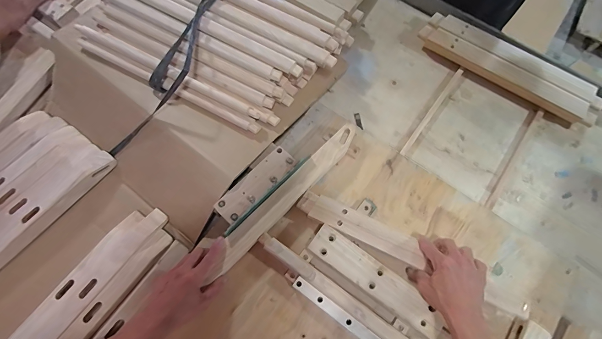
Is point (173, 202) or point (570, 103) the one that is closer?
point (173, 202)

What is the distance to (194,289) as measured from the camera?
0.480 metres

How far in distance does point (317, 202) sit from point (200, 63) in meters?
0.355

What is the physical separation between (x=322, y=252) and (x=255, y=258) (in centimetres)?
12.6

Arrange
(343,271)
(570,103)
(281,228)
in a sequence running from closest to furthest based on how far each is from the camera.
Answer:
1. (343,271)
2. (281,228)
3. (570,103)

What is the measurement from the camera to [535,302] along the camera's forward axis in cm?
57.1

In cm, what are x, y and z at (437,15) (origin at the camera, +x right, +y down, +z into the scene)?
(33.7, -38.0, 78.7)

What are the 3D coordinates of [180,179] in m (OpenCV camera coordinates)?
(-0.236, 0.020, 0.603)

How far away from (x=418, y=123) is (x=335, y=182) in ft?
0.853

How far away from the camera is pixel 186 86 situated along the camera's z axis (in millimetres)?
611

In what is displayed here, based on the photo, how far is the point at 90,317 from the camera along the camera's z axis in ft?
1.735

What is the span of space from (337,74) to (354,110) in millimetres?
91

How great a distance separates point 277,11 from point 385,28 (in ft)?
1.066

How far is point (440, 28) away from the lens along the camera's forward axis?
2.544ft

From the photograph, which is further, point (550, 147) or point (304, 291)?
point (550, 147)

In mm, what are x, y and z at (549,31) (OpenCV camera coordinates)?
(1215, -673, 1565)

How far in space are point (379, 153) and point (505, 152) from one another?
0.293 metres

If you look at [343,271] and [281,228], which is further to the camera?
[281,228]

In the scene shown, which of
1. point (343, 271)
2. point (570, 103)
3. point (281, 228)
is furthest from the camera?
point (570, 103)

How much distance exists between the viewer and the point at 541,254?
601 mm

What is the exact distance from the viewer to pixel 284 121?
630 millimetres

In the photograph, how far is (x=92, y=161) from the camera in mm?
608

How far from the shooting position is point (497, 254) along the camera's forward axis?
1.957 ft
